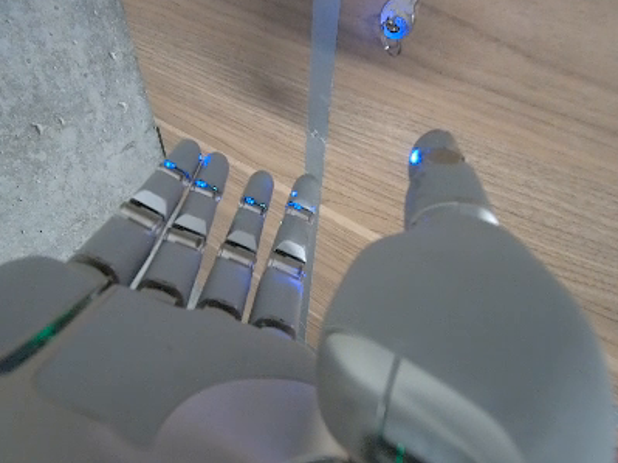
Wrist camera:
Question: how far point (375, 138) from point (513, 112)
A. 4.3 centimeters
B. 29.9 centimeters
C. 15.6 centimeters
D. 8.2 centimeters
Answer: D

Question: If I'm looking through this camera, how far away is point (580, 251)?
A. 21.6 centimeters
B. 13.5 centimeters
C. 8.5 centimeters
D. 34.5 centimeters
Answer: A

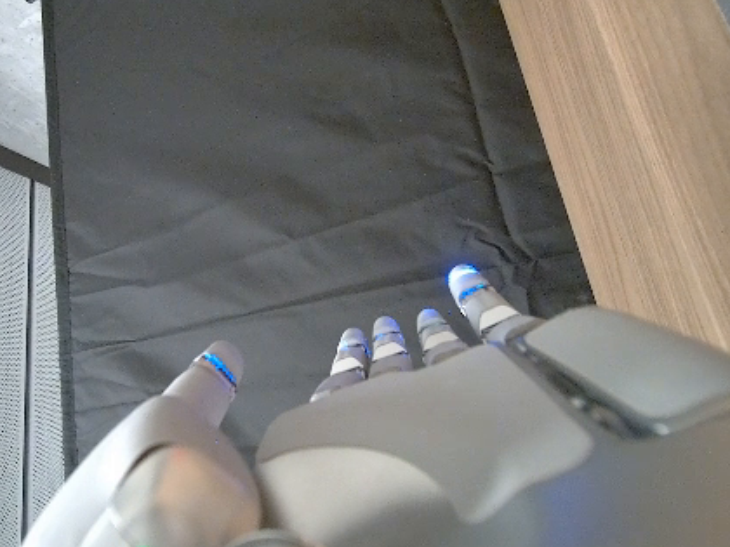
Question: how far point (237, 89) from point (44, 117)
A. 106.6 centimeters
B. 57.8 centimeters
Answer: A

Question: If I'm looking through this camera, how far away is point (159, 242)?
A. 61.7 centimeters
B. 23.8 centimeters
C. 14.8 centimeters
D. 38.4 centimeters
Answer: A

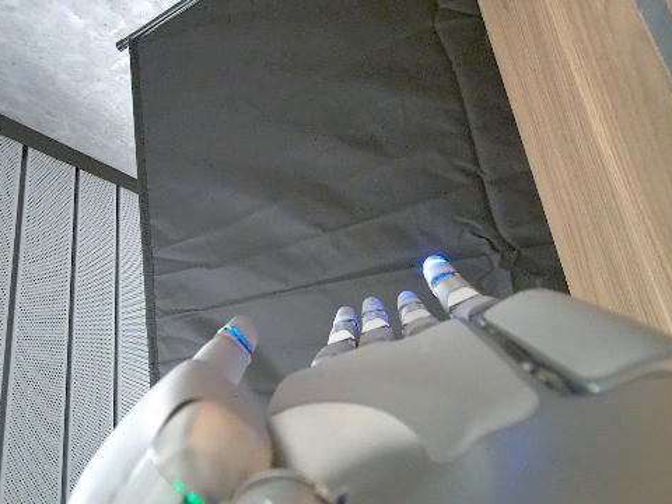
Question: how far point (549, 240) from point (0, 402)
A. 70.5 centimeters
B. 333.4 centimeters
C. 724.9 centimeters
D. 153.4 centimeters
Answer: D

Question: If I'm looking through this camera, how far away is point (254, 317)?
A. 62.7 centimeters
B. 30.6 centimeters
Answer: A

